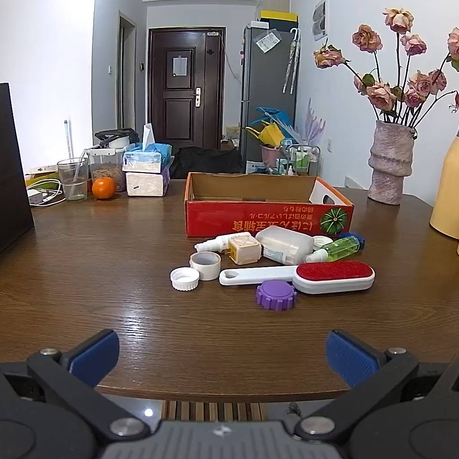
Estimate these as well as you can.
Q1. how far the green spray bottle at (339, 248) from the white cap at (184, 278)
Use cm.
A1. 26.9

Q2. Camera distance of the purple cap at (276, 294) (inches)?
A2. 16.6

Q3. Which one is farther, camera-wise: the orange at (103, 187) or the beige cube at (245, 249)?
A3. orange

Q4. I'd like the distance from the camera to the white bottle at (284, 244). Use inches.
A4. 20.3

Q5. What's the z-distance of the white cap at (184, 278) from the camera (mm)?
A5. 465

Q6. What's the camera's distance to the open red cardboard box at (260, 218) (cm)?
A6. 60.2

